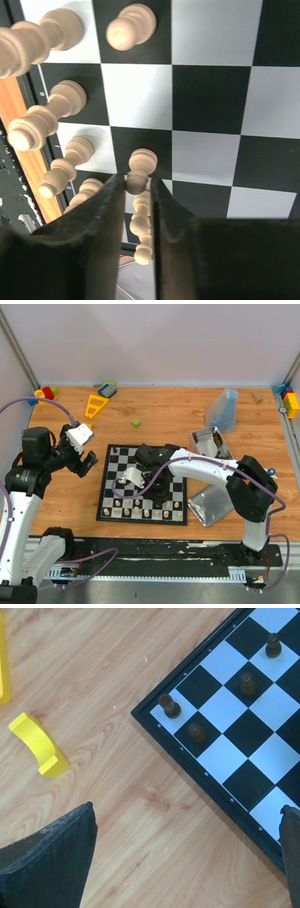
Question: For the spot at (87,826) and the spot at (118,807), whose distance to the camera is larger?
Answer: the spot at (118,807)

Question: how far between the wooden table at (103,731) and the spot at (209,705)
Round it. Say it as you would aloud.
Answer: thirteen centimetres

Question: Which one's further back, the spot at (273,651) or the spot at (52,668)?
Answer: the spot at (52,668)

